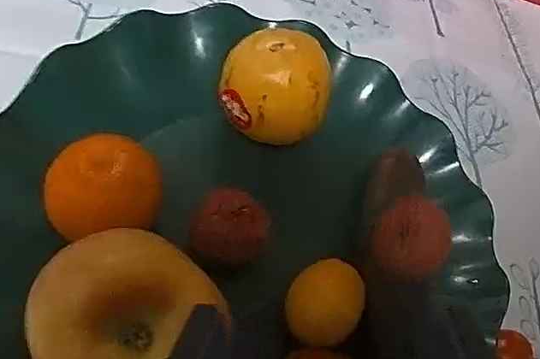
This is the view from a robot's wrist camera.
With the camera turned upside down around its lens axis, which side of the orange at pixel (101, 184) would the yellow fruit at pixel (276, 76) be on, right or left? Left.
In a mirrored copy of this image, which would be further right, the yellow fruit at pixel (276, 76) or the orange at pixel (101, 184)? The orange.
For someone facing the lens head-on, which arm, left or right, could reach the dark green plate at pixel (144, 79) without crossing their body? Right.
